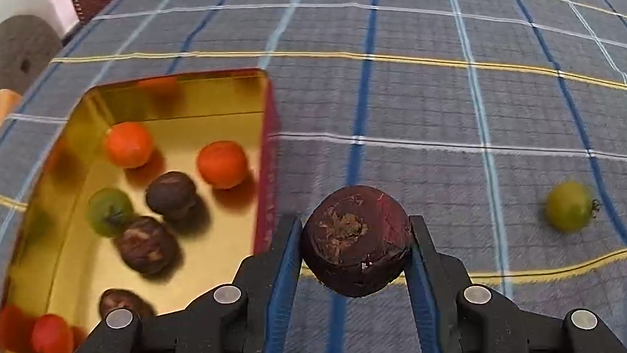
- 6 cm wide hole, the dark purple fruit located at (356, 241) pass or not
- yes
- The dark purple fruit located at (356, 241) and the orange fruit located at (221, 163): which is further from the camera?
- the orange fruit
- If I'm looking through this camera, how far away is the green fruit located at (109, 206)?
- 20.4 cm
